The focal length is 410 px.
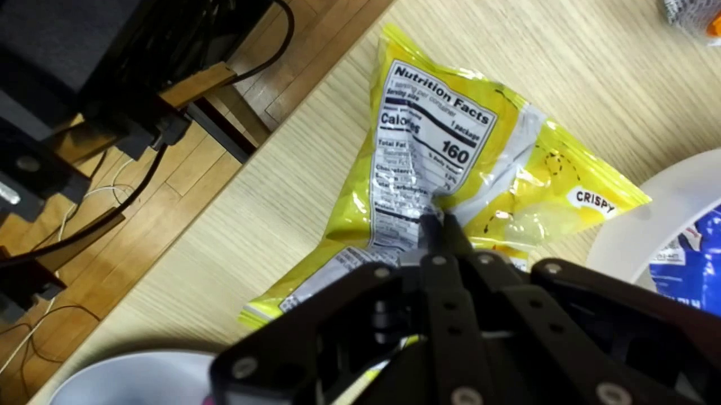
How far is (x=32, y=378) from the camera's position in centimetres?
138.2

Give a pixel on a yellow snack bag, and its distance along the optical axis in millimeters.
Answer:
(423, 169), 167 millimeters

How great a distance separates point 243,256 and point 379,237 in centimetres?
15.3

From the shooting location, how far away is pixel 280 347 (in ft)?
0.299

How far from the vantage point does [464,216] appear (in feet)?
0.546

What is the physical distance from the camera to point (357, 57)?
23.5 cm

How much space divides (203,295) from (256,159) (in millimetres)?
120

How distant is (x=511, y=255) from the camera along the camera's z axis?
0.557 feet

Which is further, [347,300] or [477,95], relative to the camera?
[477,95]

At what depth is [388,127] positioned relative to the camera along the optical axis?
0.547ft

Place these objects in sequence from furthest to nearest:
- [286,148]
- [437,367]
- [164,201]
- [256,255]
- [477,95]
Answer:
[164,201]
[256,255]
[286,148]
[477,95]
[437,367]

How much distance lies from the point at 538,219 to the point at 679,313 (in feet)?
0.227

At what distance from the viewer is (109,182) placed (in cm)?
104.0

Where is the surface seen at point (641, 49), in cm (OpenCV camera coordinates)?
(15.6, -8.6, 23.2)

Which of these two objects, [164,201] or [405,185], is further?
[164,201]

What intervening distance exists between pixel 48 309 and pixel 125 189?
56.4 centimetres

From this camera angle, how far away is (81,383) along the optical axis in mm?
346

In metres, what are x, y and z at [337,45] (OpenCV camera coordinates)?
(-0.061, -0.378, 0.992)
